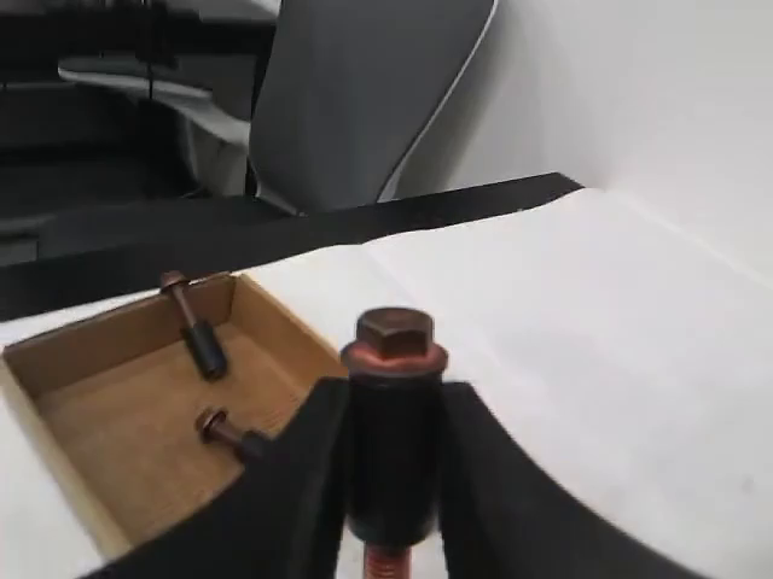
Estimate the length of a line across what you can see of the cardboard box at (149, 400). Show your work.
True size ≈ 15.6 cm
Opposite edges: (46, 462), (293, 316)
Size in the image = sqrt((293 - 46)^2 + (462 - 316)^2) = 287 px
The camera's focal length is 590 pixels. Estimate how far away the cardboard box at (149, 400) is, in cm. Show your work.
Depth = focal length * true size / size in the image = 590 * 15.6 / 287 = 32.1 cm
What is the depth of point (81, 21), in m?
1.054
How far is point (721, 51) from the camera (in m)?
0.631
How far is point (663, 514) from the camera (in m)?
0.359
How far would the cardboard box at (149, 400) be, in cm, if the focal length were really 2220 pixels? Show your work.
Depth = focal length * true size / size in the image = 2220 * 15.6 / 287 = 120.7 cm
